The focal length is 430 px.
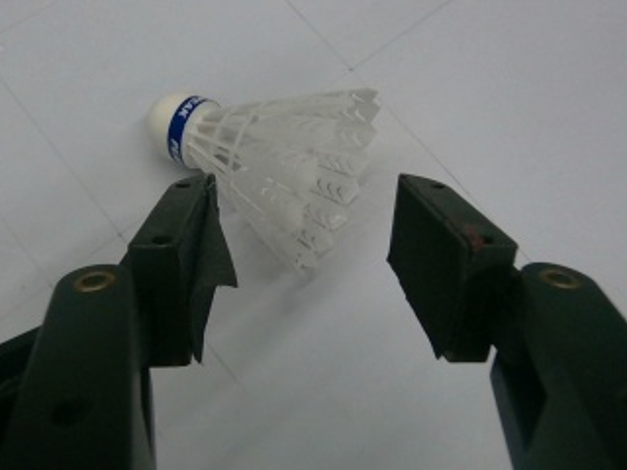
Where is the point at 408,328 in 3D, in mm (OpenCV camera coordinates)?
(36, 35, 164)

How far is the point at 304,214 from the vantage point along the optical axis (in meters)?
0.117

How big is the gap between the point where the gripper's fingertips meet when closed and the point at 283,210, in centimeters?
1.2

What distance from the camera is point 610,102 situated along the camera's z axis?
0.205 metres

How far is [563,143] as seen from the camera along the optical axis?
19.6 centimetres

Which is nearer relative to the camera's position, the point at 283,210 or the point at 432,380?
the point at 283,210

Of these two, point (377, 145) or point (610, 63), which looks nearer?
point (377, 145)

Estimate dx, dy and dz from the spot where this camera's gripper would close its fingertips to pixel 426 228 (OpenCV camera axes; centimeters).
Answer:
(2.7, 0.3, -1.2)

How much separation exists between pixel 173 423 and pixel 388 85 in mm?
162

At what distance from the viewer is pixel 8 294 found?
14.4 centimetres

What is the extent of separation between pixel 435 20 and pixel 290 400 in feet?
0.593

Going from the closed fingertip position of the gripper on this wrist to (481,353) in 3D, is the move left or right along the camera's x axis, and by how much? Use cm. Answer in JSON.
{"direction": "right", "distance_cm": 3.6}

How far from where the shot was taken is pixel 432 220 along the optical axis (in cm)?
9.3

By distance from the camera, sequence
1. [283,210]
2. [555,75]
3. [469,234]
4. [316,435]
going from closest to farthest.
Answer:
[469,234]
[283,210]
[316,435]
[555,75]

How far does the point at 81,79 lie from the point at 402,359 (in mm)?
170

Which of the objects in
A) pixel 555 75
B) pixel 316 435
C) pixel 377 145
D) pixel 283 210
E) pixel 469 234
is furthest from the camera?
pixel 555 75

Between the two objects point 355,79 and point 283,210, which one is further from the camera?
point 355,79

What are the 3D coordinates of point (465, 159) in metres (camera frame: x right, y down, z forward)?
(0.065, -0.032, 0.187)

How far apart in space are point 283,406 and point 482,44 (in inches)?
7.22

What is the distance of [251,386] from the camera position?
0.491ft

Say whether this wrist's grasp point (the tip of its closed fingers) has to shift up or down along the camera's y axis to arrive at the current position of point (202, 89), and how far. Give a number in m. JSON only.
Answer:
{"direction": "up", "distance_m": 0.057}

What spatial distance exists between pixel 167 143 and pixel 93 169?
3.8 cm

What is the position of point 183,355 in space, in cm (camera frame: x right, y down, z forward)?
(-2.6, 2.4, 8.3)

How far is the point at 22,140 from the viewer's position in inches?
6.25

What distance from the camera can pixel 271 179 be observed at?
0.120m

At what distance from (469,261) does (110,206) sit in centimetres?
13.2

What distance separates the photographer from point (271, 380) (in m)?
0.151
